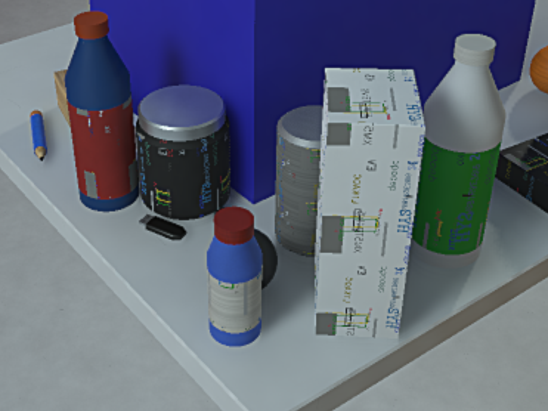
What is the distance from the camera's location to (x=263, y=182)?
0.85 m

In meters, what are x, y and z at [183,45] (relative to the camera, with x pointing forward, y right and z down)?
(0.850, -0.087, -0.156)

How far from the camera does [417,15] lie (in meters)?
0.88

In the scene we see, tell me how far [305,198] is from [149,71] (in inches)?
10.53

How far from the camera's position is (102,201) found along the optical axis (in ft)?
2.75

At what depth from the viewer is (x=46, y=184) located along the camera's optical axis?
0.88m

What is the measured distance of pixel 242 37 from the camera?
76.6 cm

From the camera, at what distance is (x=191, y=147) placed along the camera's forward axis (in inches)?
30.90

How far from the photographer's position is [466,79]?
0.70 m

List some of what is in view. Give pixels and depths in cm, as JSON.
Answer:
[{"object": "bottle", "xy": [458, 158], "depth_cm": 72.3}]

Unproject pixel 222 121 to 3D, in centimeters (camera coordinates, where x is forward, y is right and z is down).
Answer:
(80.1, -4.7, -7.6)

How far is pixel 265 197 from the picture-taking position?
34.08 inches
